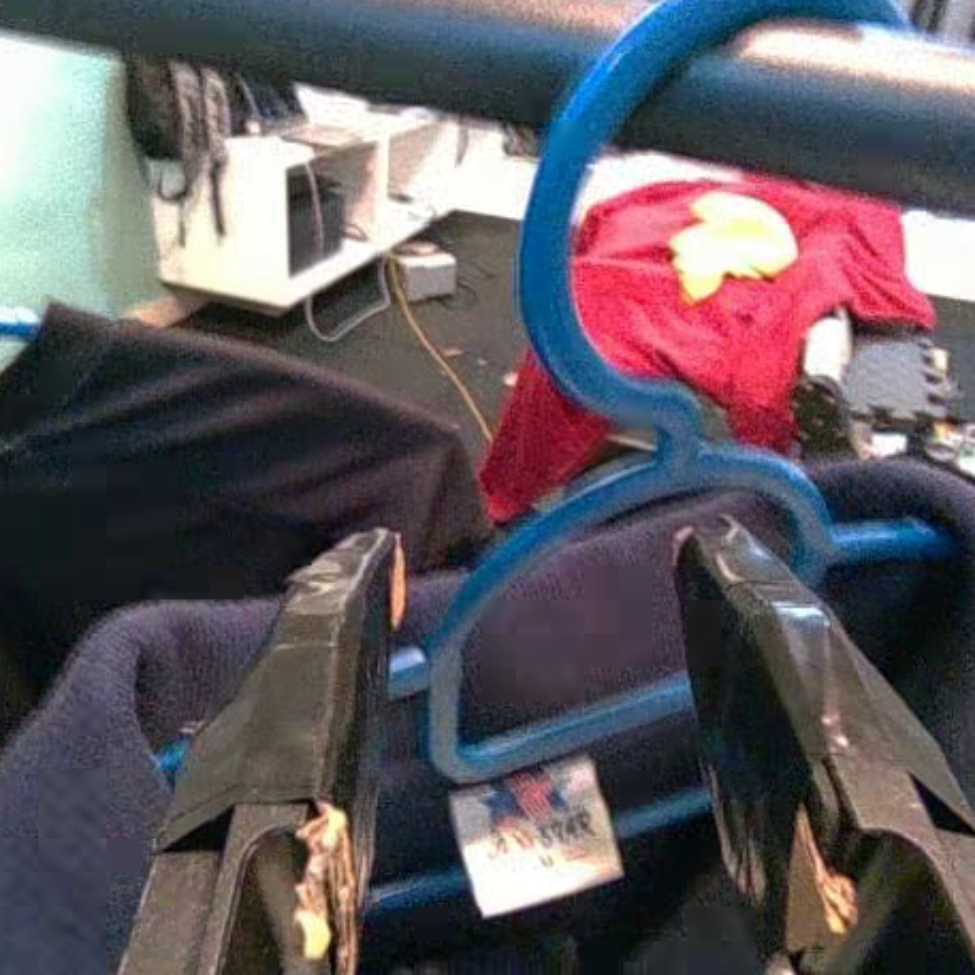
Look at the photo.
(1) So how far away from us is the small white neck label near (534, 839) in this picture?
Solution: 185 mm.
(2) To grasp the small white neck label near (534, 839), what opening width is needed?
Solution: 33 mm.
